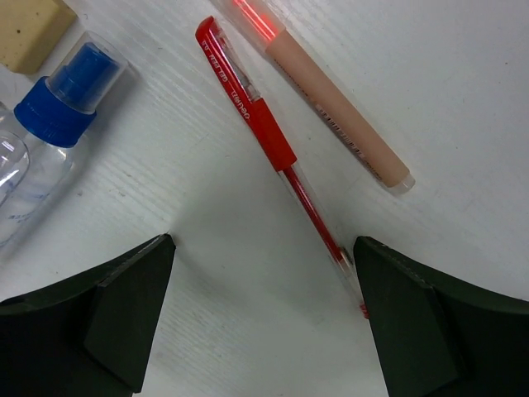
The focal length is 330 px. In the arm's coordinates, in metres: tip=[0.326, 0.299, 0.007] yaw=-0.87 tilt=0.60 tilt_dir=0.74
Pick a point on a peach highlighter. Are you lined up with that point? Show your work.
Peach highlighter: at (331, 99)
Going straight down, the gripper lands at: (262, 240)
Offset right in the picture: about 0.028 m
Offset up in the picture: about 0.061 m
Picture right, in the arm's axes = (cos(yaw), sin(yaw)) = (cos(-0.87), sin(-0.87)) = (0.645, -0.764)
Picture up, in the arm's axes = (-sin(yaw), cos(yaw)) = (0.764, 0.645)
Move = offset right * picture right + offset up * picture up = 0.028 * (0.645, -0.764) + 0.061 * (0.764, 0.645) = (0.065, 0.018) m
Goal = tip + move = (0.326, 0.299) + (0.065, 0.018) = (0.391, 0.317) m
Length of the move = sqrt(0.065^2 + 0.018^2) = 0.067 m
Lined up (within 0.02 m)? 0.067 >= 0.02, so no
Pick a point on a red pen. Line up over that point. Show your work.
Red pen: at (264, 132)
Going straight down, the gripper lands at: (262, 240)
Offset right in the picture: about 0.002 m
Offset up in the picture: about 0.049 m
Picture right, in the arm's axes = (cos(yaw), sin(yaw)) = (cos(-0.87), sin(-0.87)) = (0.645, -0.764)
Picture up, in the arm's axes = (-sin(yaw), cos(yaw)) = (0.764, 0.645)
Move = offset right * picture right + offset up * picture up = 0.002 * (0.645, -0.764) + 0.049 * (0.764, 0.645) = (0.039, 0.030) m
Goal = tip + move = (0.326, 0.299) + (0.039, 0.030) = (0.365, 0.329) m
Length of the move = sqrt(0.039^2 + 0.030^2) = 0.049 m
Lined up to begin with (within 0.02 m)? 0.049 >= 0.02, so no
